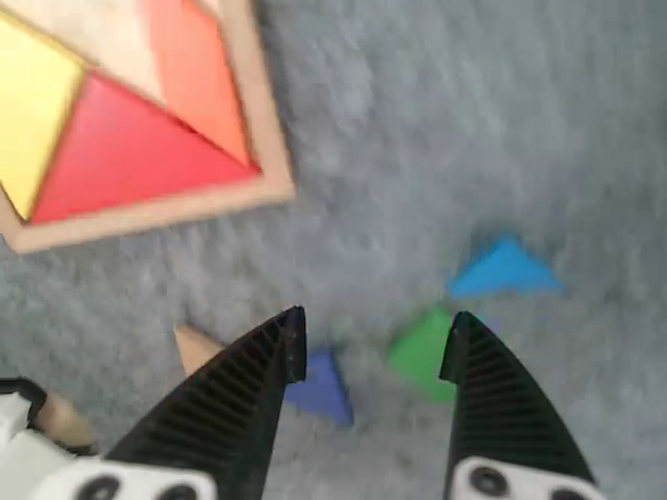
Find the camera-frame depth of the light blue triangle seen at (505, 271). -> 20 centimeters or so.
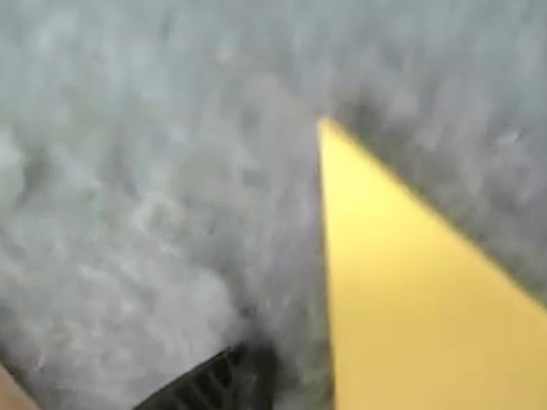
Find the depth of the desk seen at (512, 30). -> 10 centimeters or so.
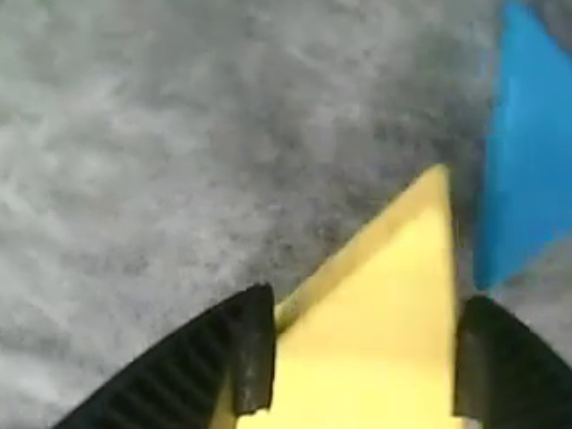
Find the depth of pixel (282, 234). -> 13 centimeters or so.
